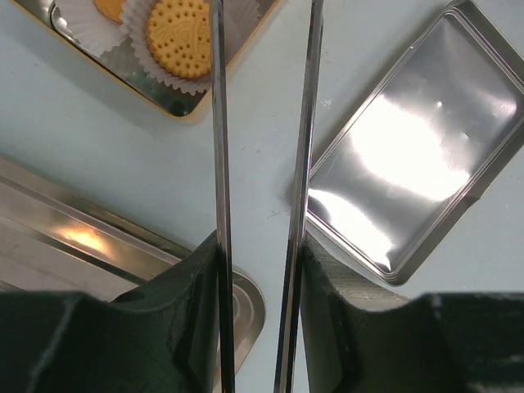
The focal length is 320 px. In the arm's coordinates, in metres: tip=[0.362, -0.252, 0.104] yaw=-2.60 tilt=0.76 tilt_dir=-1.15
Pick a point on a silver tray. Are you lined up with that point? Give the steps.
Silver tray: pixel (437, 130)
Going straight down, the gripper lands at: (248, 207)
Offset right in the picture: about 0.149 m
Offset up in the picture: about 0.058 m
Picture right, in the arm's axes = (cos(yaw), sin(yaw)) = (cos(-2.60), sin(-2.60)) = (-0.857, -0.516)
Picture up, in the arm's axes = (-sin(yaw), cos(yaw)) = (0.516, -0.857)
Move = offset right * picture right + offset up * picture up = 0.149 * (-0.857, -0.516) + 0.058 * (0.516, -0.857) = (-0.098, -0.127) m
Target = tip + move = (0.362, -0.252) + (-0.098, -0.127) = (0.264, -0.379) m
Distance to move = sqrt((-0.098)^2 + (-0.127)^2) = 0.160 m
Lined up (within 0.02 m)? 0.160 >= 0.02, so no
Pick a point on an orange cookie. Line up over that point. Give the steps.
Orange cookie: pixel (177, 32)
Going straight down, the gripper lands at: (248, 207)
Offset right in the picture: about -0.044 m
Offset up in the picture: about 0.114 m
Picture right, in the arm's axes = (cos(yaw), sin(yaw)) = (cos(-2.60), sin(-2.60)) = (-0.857, -0.516)
Picture up, in the arm's axes = (-sin(yaw), cos(yaw)) = (0.516, -0.857)
Move = offset right * picture right + offset up * picture up = -0.044 * (-0.857, -0.516) + 0.114 * (0.516, -0.857) = (0.097, -0.075) m
Target = tip + move = (0.362, -0.252) + (0.097, -0.075) = (0.459, -0.327) m
Distance to move = sqrt(0.097^2 + (-0.075)^2) = 0.123 m
Lined up to begin with (within 0.02 m)? 0.123 >= 0.02, so no
